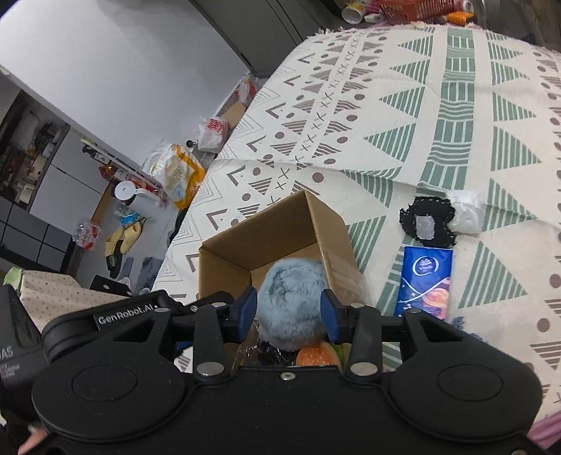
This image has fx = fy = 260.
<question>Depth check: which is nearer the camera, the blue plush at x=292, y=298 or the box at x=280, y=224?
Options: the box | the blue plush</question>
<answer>the blue plush</answer>
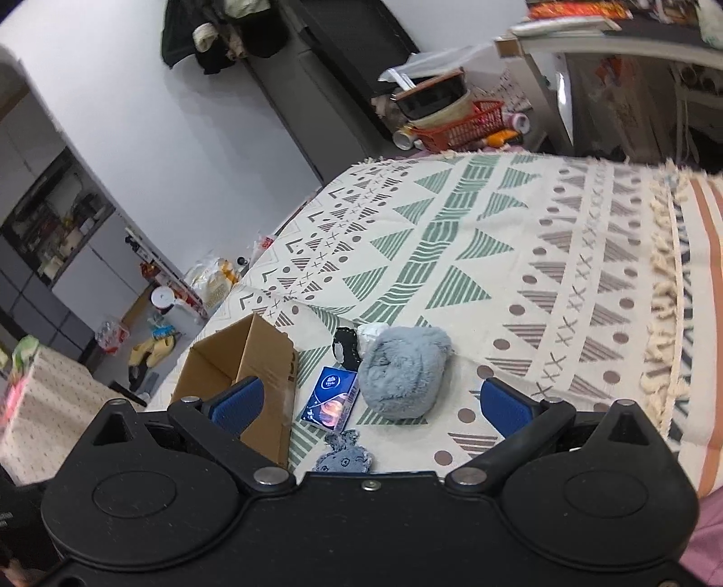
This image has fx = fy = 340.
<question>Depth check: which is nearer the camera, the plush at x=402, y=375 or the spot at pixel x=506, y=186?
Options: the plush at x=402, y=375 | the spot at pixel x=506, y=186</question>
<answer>the plush at x=402, y=375</answer>
